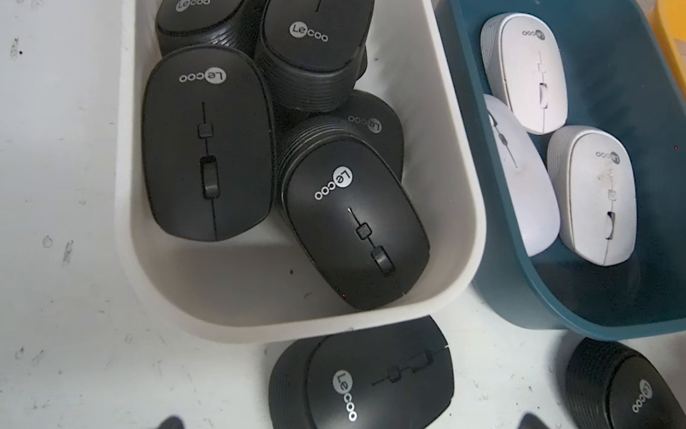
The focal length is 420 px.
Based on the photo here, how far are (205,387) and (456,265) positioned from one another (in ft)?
0.438

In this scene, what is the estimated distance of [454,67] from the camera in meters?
0.241

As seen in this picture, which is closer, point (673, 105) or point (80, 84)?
point (80, 84)

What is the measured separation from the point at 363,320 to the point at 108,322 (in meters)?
0.126

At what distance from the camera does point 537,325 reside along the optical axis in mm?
234

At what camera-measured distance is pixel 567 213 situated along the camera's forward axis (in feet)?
0.916

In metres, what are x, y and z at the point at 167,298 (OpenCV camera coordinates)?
(-0.064, 0.029, 0.156)

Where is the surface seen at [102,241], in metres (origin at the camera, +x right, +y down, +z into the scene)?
(-0.122, 0.013, 0.215)

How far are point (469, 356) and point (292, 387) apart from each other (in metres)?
0.113

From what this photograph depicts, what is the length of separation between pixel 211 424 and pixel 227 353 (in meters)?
0.030

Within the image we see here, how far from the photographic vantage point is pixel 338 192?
0.199 m

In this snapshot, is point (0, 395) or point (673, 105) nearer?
point (0, 395)

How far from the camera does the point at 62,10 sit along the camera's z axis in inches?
9.81

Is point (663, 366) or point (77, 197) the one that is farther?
point (663, 366)

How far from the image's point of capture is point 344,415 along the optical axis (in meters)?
0.191

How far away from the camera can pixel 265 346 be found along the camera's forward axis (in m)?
0.220

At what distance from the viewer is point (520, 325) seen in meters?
0.248
